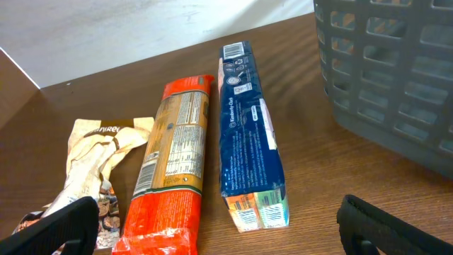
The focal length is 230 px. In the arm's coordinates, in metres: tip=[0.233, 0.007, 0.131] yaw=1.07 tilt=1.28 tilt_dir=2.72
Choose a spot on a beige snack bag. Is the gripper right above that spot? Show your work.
Beige snack bag: pixel (102, 140)
Where the gripper would land: below the picture
Error right in the picture ≈ -0.220 m
Error up in the picture ≈ 0.188 m
Picture right, in the arm's axes = (cos(yaw), sin(yaw)) = (cos(1.07), sin(1.07)) = (0.480, 0.877)
Picture up, in the arm's axes = (-sin(yaw), cos(yaw)) = (-0.877, 0.480)
Move = error right × picture right + error up × picture up = -0.220 × (0.480, 0.877) + 0.188 × (-0.877, 0.480) = (-0.270, -0.103) m
Target = tip + move = (0.233, 0.007) + (-0.270, -0.103) = (-0.037, -0.096) m
Distance to move = √((-0.270)² + (-0.103)²) = 0.289 m
Lined up (within 0.02 m)? 0.289 ≥ 0.02, so no
